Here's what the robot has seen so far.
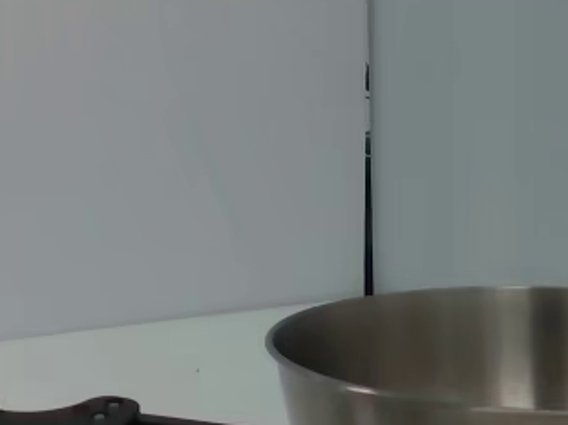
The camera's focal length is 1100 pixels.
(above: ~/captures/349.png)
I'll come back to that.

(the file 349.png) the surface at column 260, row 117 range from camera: 99 cm
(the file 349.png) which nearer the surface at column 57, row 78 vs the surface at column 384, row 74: the surface at column 57, row 78
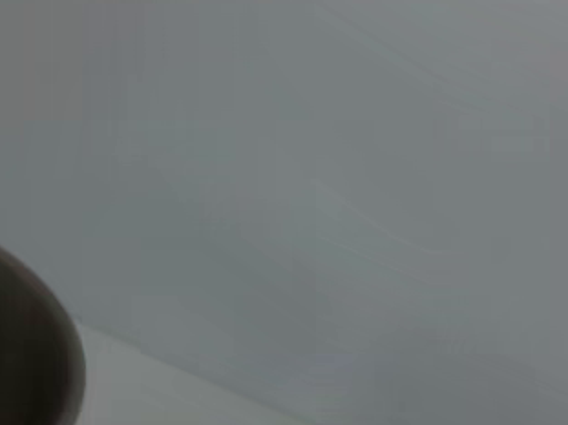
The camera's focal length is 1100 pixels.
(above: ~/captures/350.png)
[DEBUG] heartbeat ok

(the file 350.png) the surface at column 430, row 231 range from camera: 40 cm
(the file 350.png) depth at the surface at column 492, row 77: 38 cm
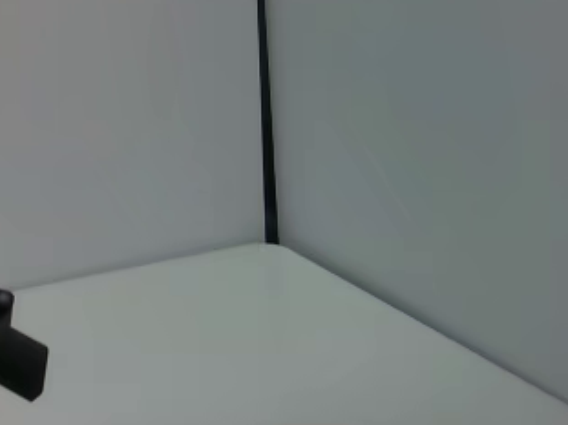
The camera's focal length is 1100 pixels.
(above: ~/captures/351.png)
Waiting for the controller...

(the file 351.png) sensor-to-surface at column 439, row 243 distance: 72 cm
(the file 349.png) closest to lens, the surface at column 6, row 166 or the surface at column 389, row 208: the surface at column 6, row 166
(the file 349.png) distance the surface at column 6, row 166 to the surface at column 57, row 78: 8 cm
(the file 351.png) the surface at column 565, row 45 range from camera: 58 cm
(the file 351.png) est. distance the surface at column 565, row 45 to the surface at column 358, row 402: 23 cm
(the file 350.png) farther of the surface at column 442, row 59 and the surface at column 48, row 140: the surface at column 48, row 140
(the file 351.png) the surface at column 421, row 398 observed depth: 64 cm
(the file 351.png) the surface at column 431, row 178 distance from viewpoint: 71 cm
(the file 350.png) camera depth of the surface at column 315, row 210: 42 cm
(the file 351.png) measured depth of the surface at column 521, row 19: 61 cm
